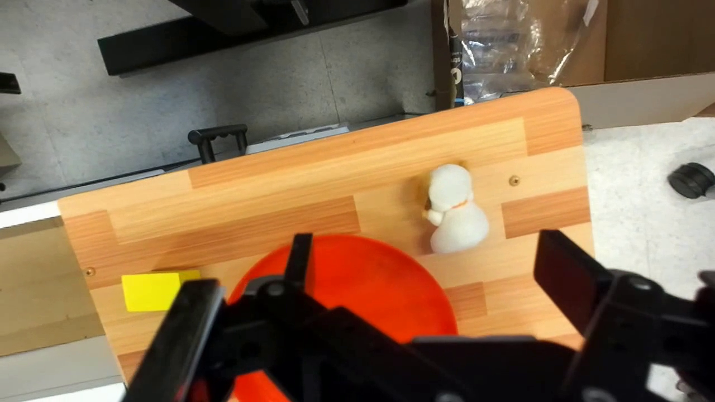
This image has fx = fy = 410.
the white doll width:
0.03 metres
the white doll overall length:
0.06 metres
